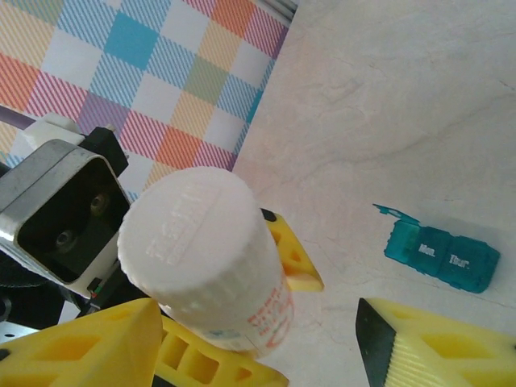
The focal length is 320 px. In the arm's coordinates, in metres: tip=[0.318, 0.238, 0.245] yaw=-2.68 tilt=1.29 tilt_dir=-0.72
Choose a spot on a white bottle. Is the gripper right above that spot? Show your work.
White bottle: pixel (197, 249)
Going straight down, the gripper lands at: (259, 314)
Gap right in the image ~ 0.012 m, after correcting for the viewing angle (in raw pixels, the point is left of the landing spot)
Gap up in the image ~ 0.008 m
Image right, in the arm's axes = (cos(yaw), sin(yaw)) = (cos(-2.68), sin(-2.68)) = (-0.895, -0.445)
Image up, in the arm's axes = (-sin(yaw), cos(yaw)) = (0.445, -0.895)
Move = gap right * image right + gap up * image up = 0.012 * (-0.895, -0.445) + 0.008 * (0.445, -0.895) = (-0.007, -0.013) m
Target = tip + move = (0.318, 0.238) + (-0.007, -0.013) = (0.311, 0.225) m
Length of the move = sqrt((-0.007)**2 + (-0.013)**2) = 0.015 m
Lined up (within 0.02 m)? 0.015 < 0.02, so yes
